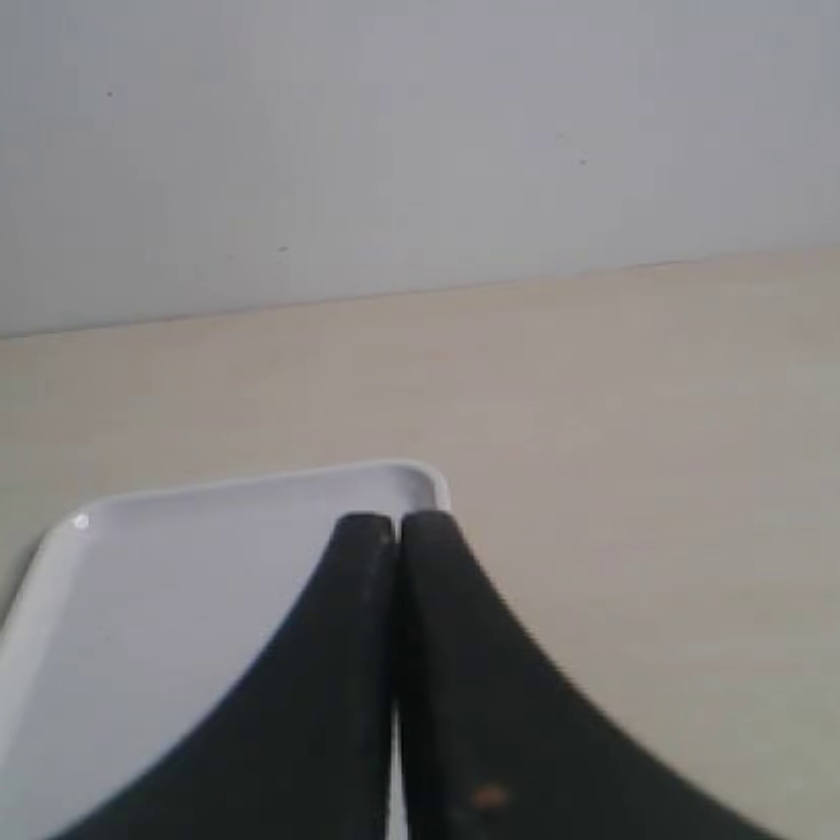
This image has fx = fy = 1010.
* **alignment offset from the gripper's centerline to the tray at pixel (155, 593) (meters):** 0.10 left and 0.20 down
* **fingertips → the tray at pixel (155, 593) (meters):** 0.36
